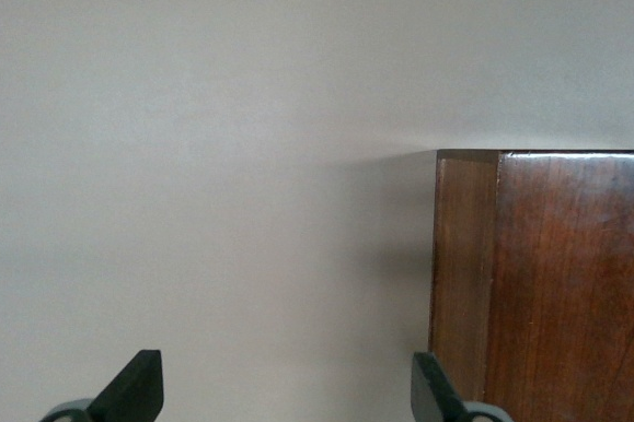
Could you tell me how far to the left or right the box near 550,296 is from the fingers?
About 219 mm to the right, I think.
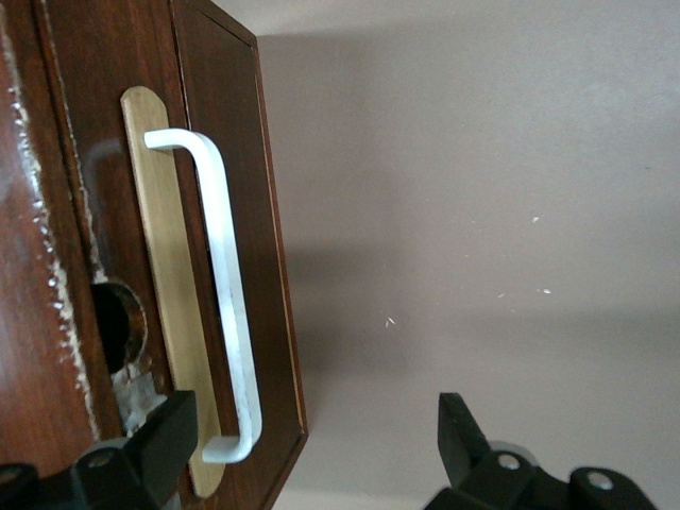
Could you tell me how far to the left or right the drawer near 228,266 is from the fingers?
About 43 mm to the left, I think.
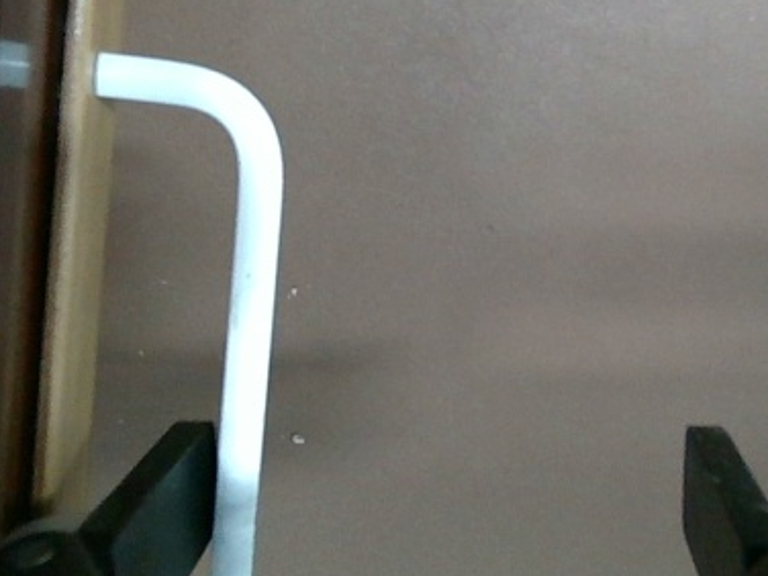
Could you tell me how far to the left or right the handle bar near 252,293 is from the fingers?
About 30 mm to the left, I think.
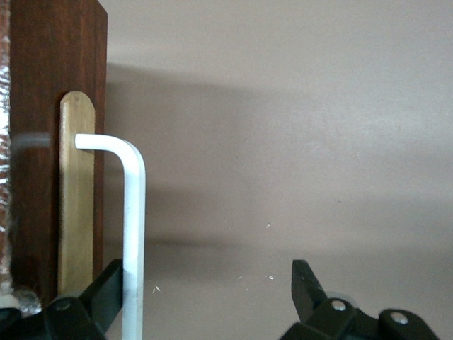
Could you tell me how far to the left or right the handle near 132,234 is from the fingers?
About 36 mm to the left, I think.
